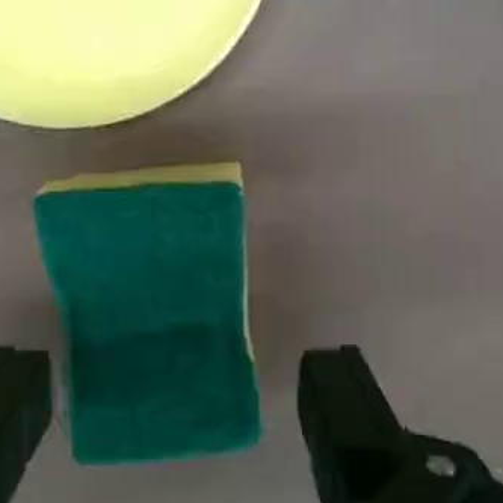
<question>Would turning the camera right swing it toward or away from the sponge?</question>
<answer>away from</answer>
<question>Which image direction, right or left, takes a centred tool away from the sponge?</question>
<answer>right</answer>
